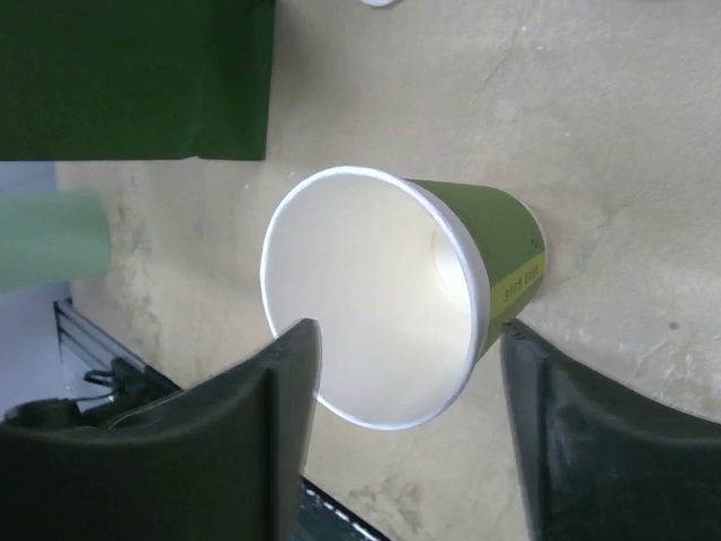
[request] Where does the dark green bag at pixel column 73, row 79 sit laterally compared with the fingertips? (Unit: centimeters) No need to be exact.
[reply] Best guess: 17 cm left.
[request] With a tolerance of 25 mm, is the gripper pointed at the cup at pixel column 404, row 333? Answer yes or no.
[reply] no
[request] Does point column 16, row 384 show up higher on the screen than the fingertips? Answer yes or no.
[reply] No.
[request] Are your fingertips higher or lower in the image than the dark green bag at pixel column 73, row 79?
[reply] In the image, the fingertips appear lower than the dark green bag at pixel column 73, row 79.
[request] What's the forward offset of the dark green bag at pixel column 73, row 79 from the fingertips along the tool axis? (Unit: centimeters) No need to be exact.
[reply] Still 15 cm.
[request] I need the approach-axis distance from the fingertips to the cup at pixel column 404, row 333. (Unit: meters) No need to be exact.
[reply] 0.03 m or so.
